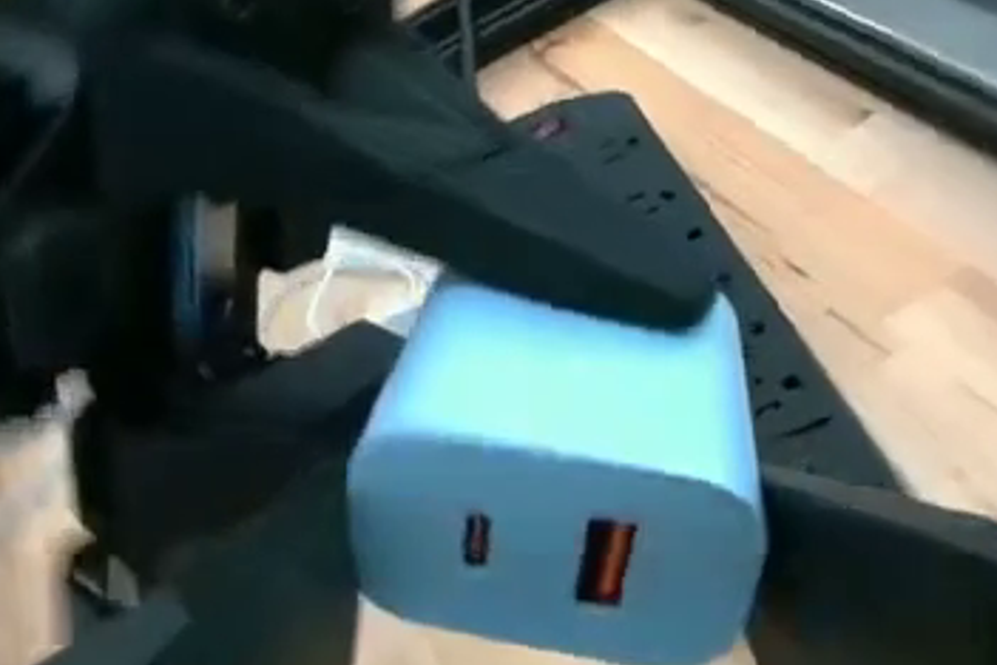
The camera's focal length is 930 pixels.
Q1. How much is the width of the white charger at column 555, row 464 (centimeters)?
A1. My estimate is 4.0 cm.

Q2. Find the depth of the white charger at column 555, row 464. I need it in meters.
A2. It's about 0.088 m away.

